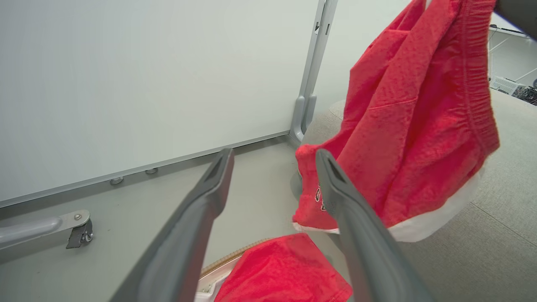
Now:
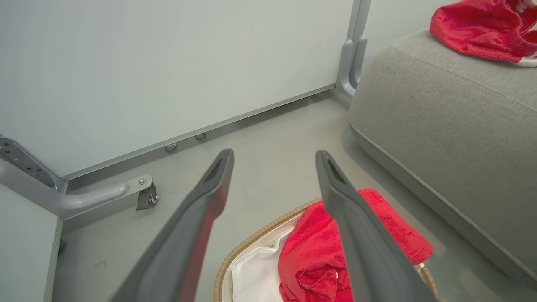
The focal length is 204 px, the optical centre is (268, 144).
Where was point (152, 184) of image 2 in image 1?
[89, 221]
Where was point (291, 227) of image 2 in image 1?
[228, 271]
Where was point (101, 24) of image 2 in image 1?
[63, 58]
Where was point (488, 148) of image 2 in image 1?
hidden
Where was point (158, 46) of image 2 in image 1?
[118, 84]
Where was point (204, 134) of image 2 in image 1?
[155, 169]
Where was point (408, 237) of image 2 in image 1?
[331, 279]
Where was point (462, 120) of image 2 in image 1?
hidden
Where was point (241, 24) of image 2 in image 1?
[204, 73]
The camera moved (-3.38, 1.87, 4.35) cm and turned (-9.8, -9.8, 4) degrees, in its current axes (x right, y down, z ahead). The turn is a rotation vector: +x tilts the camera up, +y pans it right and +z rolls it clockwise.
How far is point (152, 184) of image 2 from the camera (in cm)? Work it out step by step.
In image 1: (89, 221)
Lens distortion: too large to triangulate
Estimated depth ~ 53.4 cm
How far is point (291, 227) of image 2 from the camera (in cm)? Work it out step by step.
In image 1: (228, 271)
Lens distortion: small
Without the rotation = (228, 271) rotated by (9.8, 9.8, -4) degrees = (272, 226)
Shift in x = 272 - 291 = -19 px
Pixels from centre = 272 - 268 = 4 px
Depth = (focal length * move right - pixels from centre * move ahead) / shift = (204 * (-3.38) - 4 * 4.35) / (-19) = (-689.52 - 17.4) / (-19) = -706.92 / (-19) = 37.2 cm
